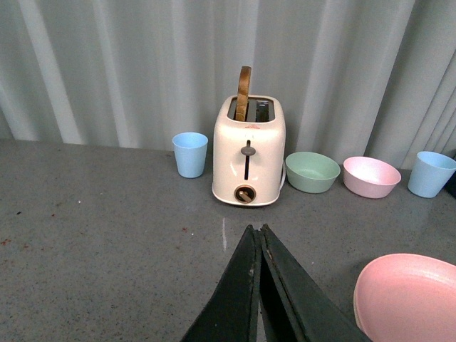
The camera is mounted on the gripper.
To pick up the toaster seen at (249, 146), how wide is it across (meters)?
0.123 m
